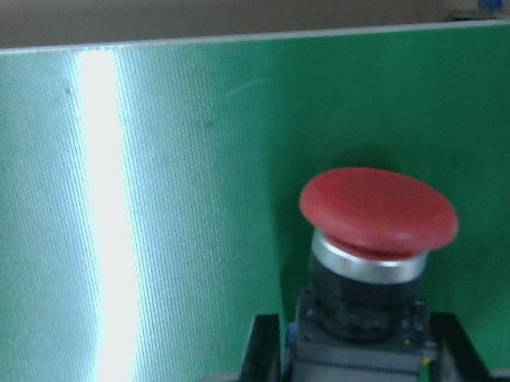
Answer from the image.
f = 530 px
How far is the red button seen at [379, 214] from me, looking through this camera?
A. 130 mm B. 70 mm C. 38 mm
A

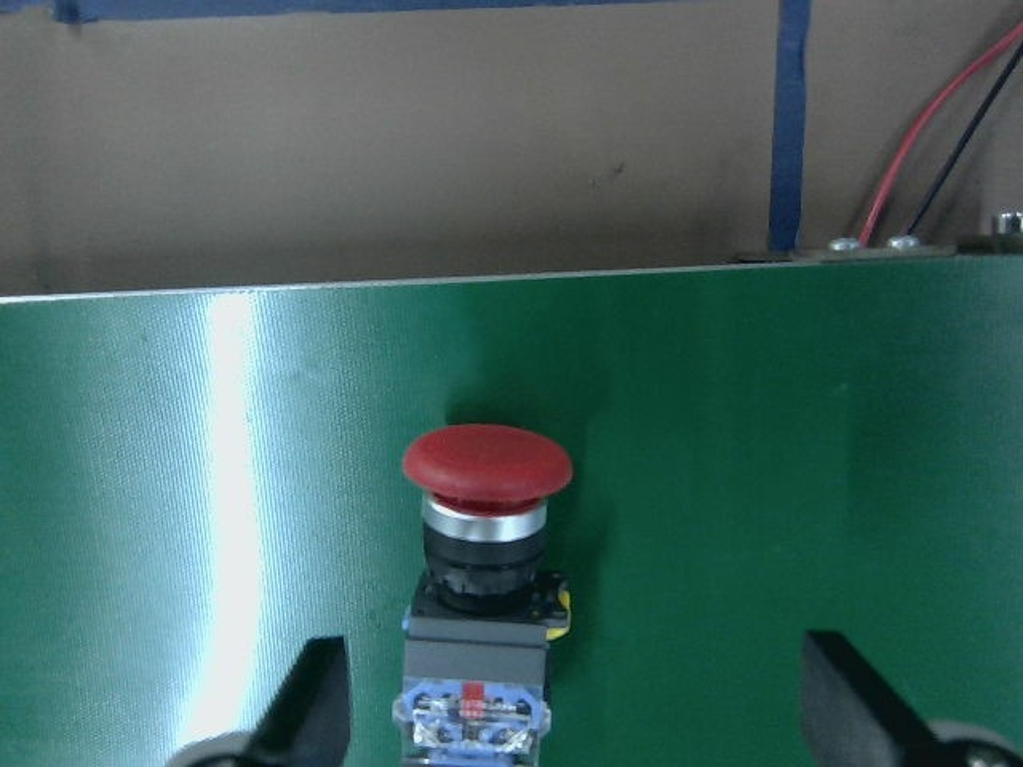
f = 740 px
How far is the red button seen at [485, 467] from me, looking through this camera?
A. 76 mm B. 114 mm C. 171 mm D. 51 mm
C

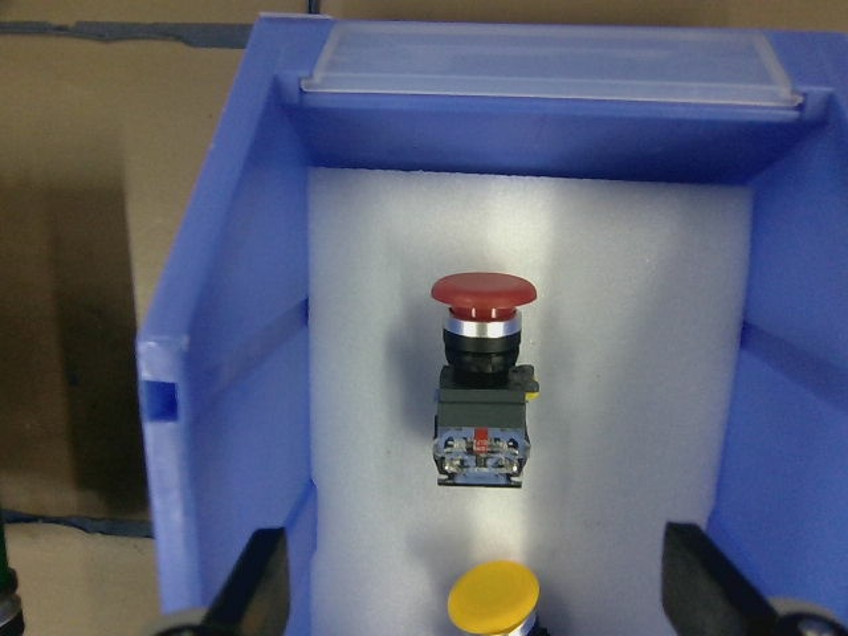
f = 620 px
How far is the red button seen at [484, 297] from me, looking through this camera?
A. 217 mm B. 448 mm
A

